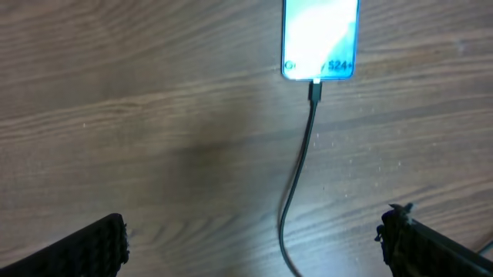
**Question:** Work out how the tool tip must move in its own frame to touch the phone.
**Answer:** right 7.6 cm, up 6.9 cm, forward 21.3 cm

